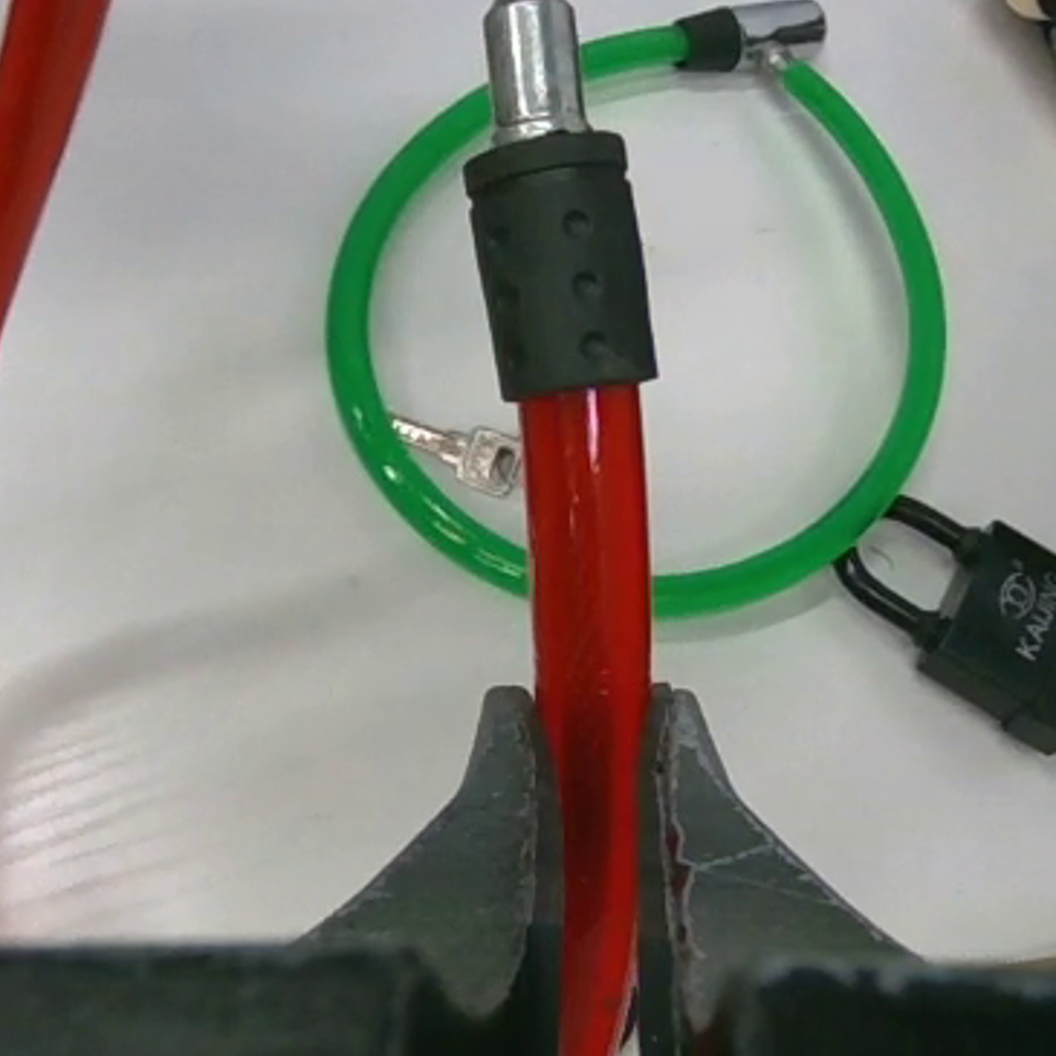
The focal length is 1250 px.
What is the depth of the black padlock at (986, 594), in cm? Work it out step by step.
Actual size: about 5.2 cm
Endpoints: (941, 685), (1018, 532)
Size in pixels = sqrt((1018 - 941)^2 + (685 - 532)^2) = 171 px
Depth = focal length * actual size / size in pixels = 1250 * 5.2 / 171 = 38.0 cm
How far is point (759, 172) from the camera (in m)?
0.436
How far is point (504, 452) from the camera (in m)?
0.357
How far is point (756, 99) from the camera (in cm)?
45.1
